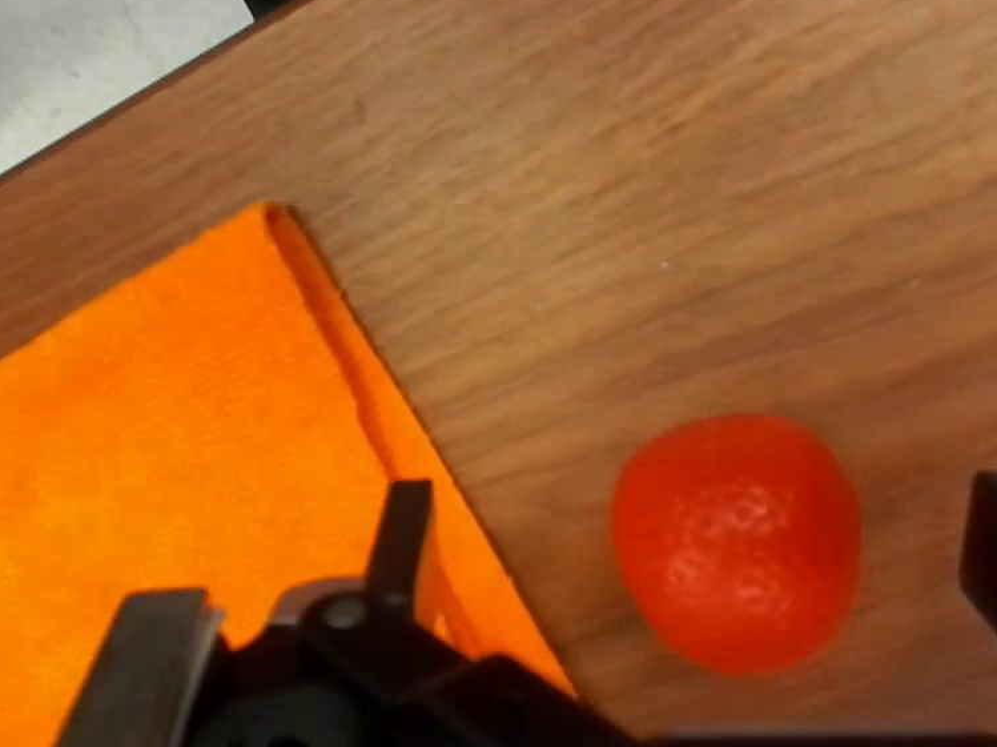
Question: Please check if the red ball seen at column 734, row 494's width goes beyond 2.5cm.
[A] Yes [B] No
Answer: [A]

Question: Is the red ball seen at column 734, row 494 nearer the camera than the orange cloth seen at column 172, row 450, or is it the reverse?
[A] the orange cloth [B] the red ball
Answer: [B]

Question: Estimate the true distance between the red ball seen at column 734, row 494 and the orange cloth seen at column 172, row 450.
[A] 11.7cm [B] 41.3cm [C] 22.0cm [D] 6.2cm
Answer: [A]

